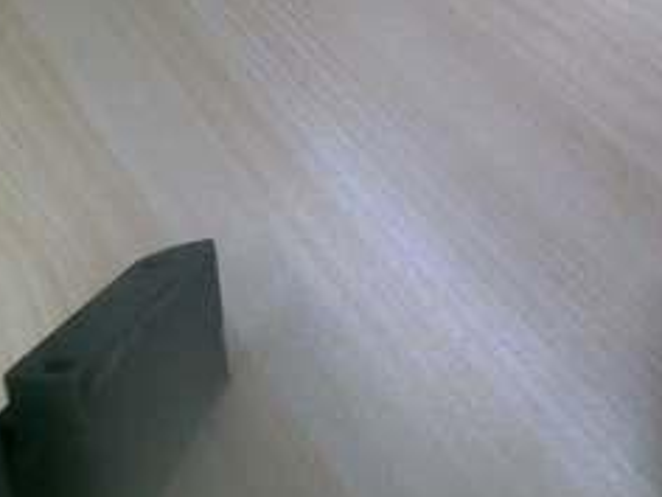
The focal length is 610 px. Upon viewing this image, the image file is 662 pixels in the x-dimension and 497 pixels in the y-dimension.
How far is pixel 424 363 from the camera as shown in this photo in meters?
0.101

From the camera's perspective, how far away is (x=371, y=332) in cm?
10.5

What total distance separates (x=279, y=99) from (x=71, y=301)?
0.056 m

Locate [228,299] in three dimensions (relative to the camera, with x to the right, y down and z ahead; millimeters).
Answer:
(-18, 9, 112)

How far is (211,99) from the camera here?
0.134 m

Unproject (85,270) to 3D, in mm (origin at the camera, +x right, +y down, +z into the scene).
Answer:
(-44, 4, 118)

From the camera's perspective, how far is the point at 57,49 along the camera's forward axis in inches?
5.76

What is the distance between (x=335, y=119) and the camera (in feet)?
0.418

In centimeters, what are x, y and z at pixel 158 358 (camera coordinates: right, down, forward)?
(-1.9, 1.2, 7.2)

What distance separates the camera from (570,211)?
0.361 ft

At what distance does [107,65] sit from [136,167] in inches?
1.18

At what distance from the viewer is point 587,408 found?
3.68 inches

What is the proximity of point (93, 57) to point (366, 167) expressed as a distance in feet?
0.227

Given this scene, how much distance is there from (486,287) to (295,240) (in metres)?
0.036

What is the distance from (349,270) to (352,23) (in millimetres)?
63

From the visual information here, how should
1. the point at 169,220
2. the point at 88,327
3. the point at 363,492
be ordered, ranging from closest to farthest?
the point at 88,327 < the point at 363,492 < the point at 169,220

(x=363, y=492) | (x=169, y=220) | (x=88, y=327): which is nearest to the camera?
(x=88, y=327)

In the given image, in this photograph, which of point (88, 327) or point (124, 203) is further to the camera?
point (124, 203)

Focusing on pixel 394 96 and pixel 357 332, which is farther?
pixel 394 96

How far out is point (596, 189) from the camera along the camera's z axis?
0.112 metres

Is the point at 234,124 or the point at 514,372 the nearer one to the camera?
the point at 514,372

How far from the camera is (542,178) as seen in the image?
114 mm

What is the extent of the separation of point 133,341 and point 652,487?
7.6 centimetres
